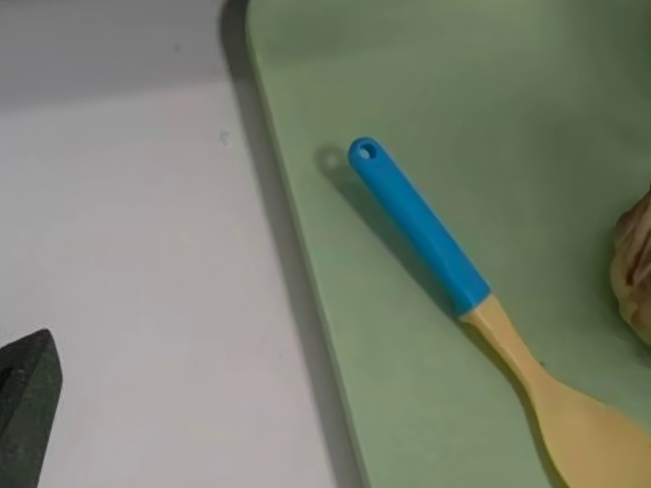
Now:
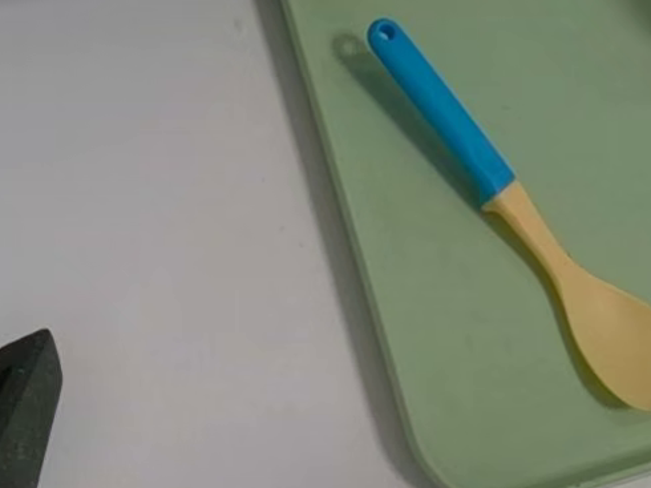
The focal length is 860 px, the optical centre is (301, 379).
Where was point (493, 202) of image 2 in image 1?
[469, 315]
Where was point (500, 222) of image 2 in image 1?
[476, 334]
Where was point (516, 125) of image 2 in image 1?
[493, 233]
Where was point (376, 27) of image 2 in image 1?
[358, 145]
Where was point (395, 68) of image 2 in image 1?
[375, 185]
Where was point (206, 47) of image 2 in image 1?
[190, 159]
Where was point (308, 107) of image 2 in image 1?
[290, 217]
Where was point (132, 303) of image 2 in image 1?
[114, 418]
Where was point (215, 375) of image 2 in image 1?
out of view
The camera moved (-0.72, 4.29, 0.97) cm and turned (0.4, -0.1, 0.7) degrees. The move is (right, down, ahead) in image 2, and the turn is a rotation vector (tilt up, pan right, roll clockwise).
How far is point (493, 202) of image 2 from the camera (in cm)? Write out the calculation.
Same point in image 1: (469, 315)
Lens distortion: small
Without the rotation = (469, 315) rotated by (-0.4, 0.1, -0.7) degrees = (470, 319)
Parallax in y = 319 - 202 = 117 px
Pixels from centre = 319 - 379 = -60 px
Depth = (focal length · move down - pixels from centre · move ahead) / parallax = (860 · 4.29 - (-60) · 0.97) / 117 = (3689.4 - (-58.2)) / 117 = 3747.6 / 117 = 32.0 cm
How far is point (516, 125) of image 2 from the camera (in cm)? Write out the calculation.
Same point in image 1: (493, 233)
Lens distortion: small
Without the rotation = (493, 233) rotated by (-0.4, 0.1, -0.7) degrees = (493, 237)
Parallax in y = 237 - 125 = 112 px
Pixels from centre = 237 - 379 = -142 px
Depth = (focal length · move down - pixels from centre · move ahead) / parallax = (860 · 4.29 - (-142) · 0.97) / 112 = (3689.4 - (-137.74)) / 112 = 3827.14 / 112 = 34.2 cm
